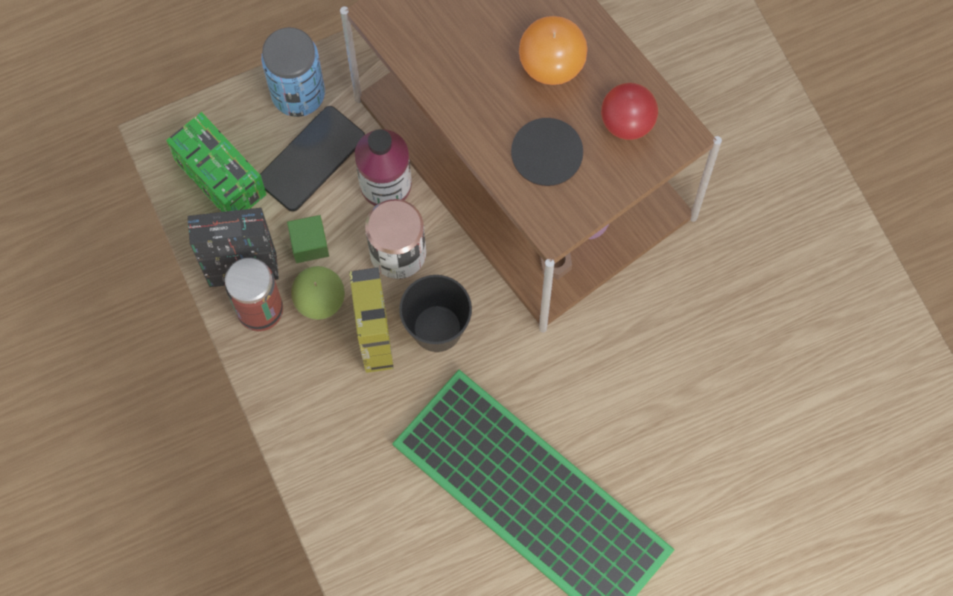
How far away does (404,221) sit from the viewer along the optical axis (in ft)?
7.873

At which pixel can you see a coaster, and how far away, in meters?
[547,151], 2.248 meters

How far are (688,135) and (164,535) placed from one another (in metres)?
1.278

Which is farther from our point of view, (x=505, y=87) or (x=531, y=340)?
(x=531, y=340)

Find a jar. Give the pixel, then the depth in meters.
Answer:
(254, 294), 2.347 meters

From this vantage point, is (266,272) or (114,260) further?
(114,260)

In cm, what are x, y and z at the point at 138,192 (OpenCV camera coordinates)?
(-58.5, -18.2, 328.1)

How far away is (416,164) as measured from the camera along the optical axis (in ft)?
8.272

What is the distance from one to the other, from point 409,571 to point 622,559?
0.875ft

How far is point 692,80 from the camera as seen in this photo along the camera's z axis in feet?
8.449

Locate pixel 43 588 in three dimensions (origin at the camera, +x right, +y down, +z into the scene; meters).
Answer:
(-0.702, 0.470, 3.078)

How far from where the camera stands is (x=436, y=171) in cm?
251.8

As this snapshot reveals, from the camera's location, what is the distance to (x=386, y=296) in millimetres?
2486

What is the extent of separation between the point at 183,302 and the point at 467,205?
2.875 feet

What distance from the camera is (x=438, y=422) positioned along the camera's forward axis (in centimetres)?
242.1

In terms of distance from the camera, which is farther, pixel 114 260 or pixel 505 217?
pixel 114 260

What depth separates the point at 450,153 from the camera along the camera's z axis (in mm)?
2526

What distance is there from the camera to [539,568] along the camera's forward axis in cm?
236.6

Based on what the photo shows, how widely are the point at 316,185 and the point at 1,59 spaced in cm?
108.0
